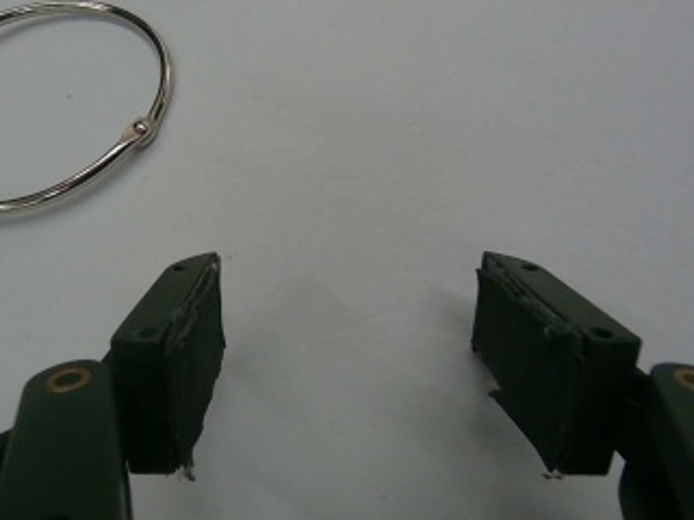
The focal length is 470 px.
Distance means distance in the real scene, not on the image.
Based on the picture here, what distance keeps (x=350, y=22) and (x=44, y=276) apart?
124 millimetres

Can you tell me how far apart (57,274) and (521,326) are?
11.3 centimetres

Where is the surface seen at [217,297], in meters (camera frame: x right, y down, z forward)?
(-0.025, 0.007, 0.090)

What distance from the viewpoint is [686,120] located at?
142mm

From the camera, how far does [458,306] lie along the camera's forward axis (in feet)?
0.383

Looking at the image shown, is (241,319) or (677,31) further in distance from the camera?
(677,31)

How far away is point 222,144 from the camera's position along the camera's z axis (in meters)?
0.137

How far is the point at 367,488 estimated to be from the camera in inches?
3.91

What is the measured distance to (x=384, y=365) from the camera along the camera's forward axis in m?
0.110

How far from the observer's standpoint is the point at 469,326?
0.115 metres

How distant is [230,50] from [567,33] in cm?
10.9

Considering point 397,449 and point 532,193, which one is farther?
point 532,193

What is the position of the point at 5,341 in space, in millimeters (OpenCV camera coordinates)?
(-86, 20, 111)

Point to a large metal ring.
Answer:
[35, 107]

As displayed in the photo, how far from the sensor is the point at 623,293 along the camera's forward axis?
0.390 ft

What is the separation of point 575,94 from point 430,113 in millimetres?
44

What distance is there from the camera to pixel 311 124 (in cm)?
14.0
